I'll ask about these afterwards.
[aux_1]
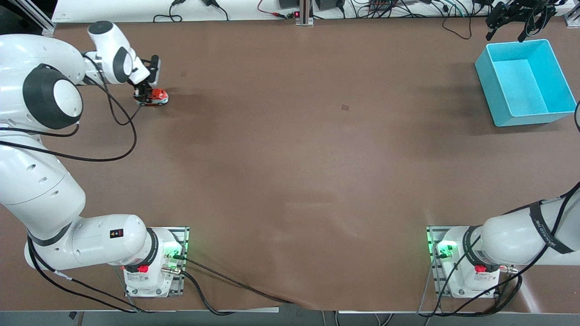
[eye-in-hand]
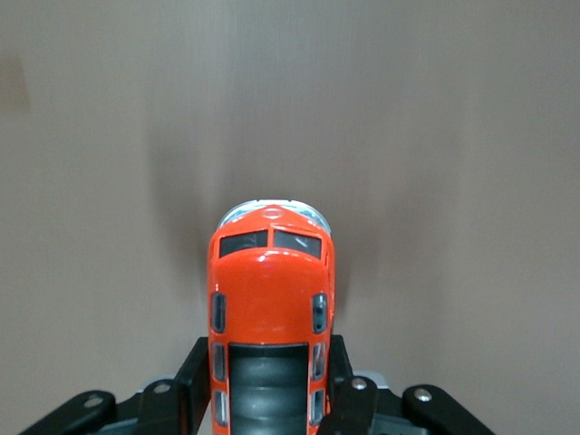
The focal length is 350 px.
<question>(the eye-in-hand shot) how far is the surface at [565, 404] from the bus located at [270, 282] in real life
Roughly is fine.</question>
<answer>7 inches.</answer>
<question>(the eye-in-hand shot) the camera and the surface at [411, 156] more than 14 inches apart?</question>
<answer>No.</answer>
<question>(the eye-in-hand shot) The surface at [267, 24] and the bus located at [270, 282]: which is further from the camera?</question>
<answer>The surface at [267, 24].</answer>
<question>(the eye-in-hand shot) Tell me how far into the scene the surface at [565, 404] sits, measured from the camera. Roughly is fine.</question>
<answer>7 inches.</answer>
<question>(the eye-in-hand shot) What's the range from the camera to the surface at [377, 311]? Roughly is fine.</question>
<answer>7 inches.</answer>
